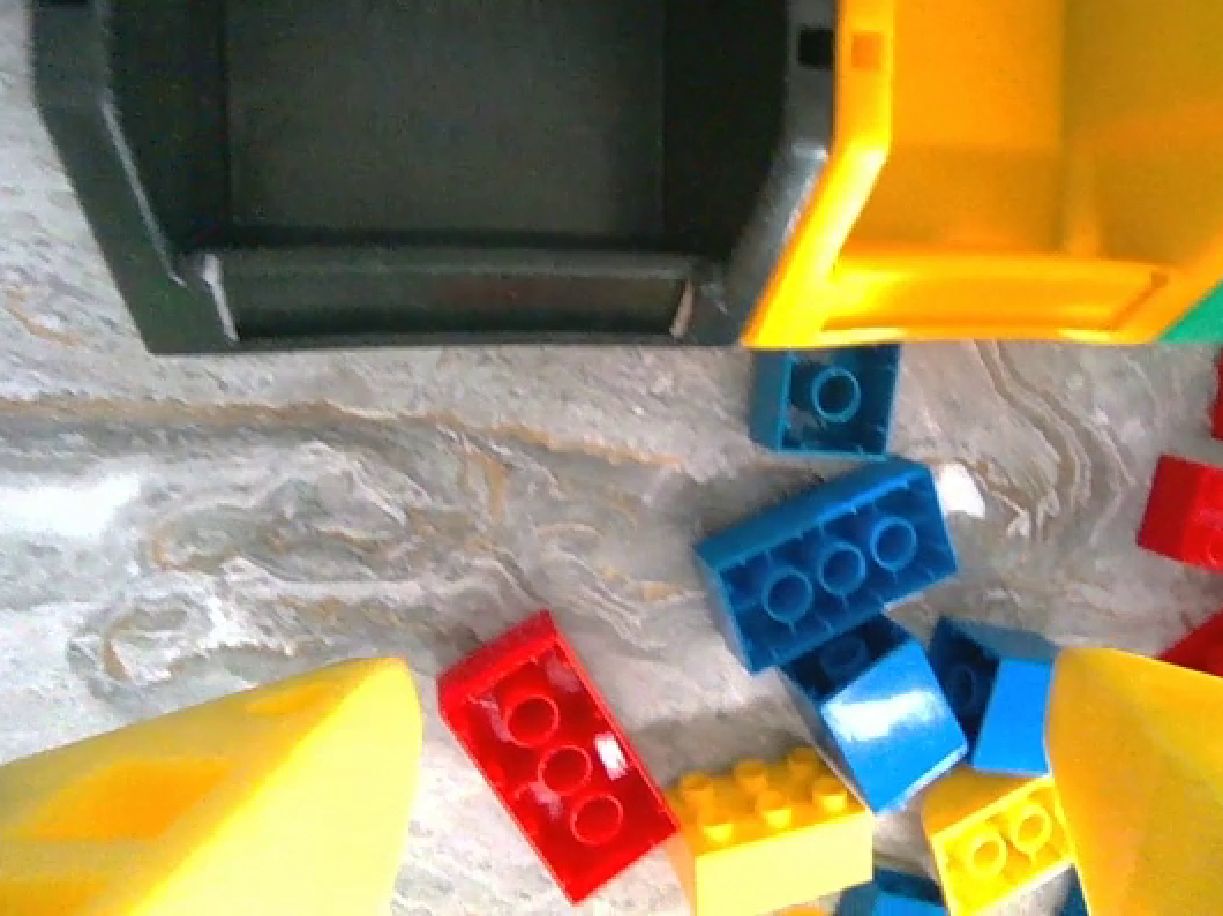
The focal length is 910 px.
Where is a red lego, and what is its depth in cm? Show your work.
Location: (522, 707)
Opposite edges: (484, 646), (623, 869)
Apparent size = sqrt((623 - 484)^2 + (869 - 646)^2) = 263 px
Physical size ≈ 6.6 cm
Distance from the camera = focal length * physical size / apparent size = 910 * 6.6 / 263 = 22.8 cm
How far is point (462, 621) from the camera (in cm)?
22.7
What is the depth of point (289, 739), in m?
0.072
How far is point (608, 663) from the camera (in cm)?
24.0
